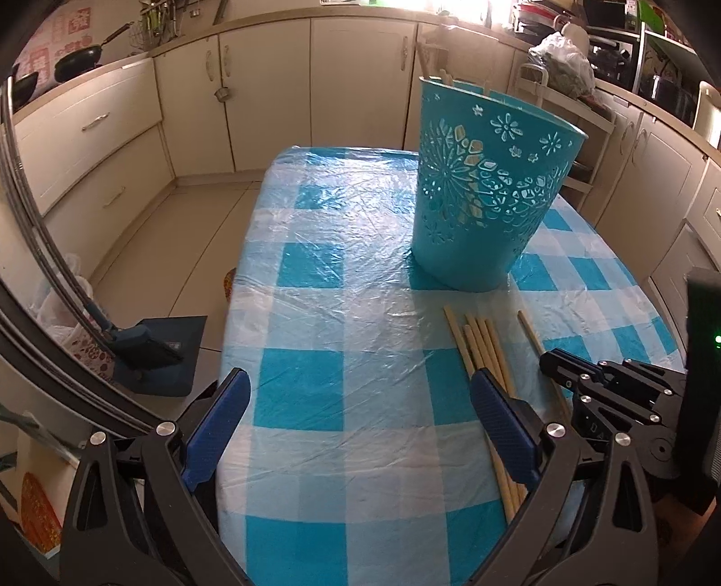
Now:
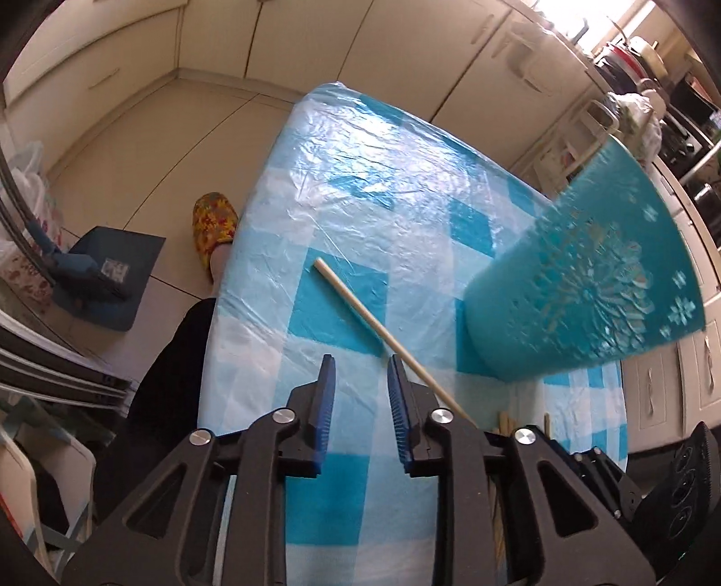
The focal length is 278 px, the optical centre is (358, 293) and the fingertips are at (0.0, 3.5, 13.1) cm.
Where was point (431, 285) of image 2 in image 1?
[379, 243]
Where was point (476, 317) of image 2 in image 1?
[416, 249]
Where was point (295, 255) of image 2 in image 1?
[277, 248]
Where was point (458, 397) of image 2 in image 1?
[416, 306]
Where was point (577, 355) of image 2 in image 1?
[479, 222]
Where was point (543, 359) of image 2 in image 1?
[466, 246]
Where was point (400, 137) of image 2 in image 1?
[345, 165]
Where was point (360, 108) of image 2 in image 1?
[311, 157]
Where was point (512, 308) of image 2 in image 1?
[425, 223]
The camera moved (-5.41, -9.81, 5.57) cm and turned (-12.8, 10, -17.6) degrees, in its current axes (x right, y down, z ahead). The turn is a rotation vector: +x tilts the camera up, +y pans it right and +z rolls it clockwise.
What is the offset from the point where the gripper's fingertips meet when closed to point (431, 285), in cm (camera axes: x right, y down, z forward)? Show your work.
In image 1: (379, 243)
Lens distortion: small
With the camera's turn undone = (379, 243) rotated by (12.8, -10, 17.6) degrees = (356, 178)
Disparity in y = 178 - 285 = -107 px
Pixels from centre = 178 - 293 = -115 px
Depth = (focal length * move down - pixels from centre * move ahead) / disparity = (278 * (-9.81) - (-115) * 5.57) / (-107) = (-2727.18 - (-640.55)) / (-107) = -2086.63 / (-107) = 19.5 cm
Right of the camera = (x - centre x) * depth / focal length = (431 - 358) * 19.5 / 278 = 5.1 cm
Down from the camera = (y - centre y) * depth / focal length = (285 - 293) * 19.5 / 278 = -0.6 cm
From the fingertips = (right, down, depth) - fingertips = (5.1, -0.6, 19.5) - (0.0, 3.5, 13.1) = (5.1, -4.1, 6.4) cm
If I closed now, would that point be between the fingertips? no
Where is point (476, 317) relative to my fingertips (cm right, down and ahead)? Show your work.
In image 1: (416, 249)
Lens distortion: small
With the camera's turn undone = (416, 249) rotated by (12.8, -10, 17.6) degrees = (390, 198)
Disparity in y = 198 - 317 = -119 px
Pixels from centre = 198 - 293 = -95 px
Depth = (focal length * move down - pixels from centre * move ahead) / disparity = (278 * (-9.81) - (-95) * 5.57) / (-119) = (-2727.18 - (-529.15)) / (-119) = -2198.03 / (-119) = 18.5 cm
Right of the camera ~ 8.4 cm
Down from the camera ~ 1.7 cm
From the fingertips = (right, down, depth) - fingertips = (8.4, 1.7, 18.5) - (0.0, 3.5, 13.1) = (8.4, -1.8, 5.4) cm
If I closed now, would that point be between the fingertips? no
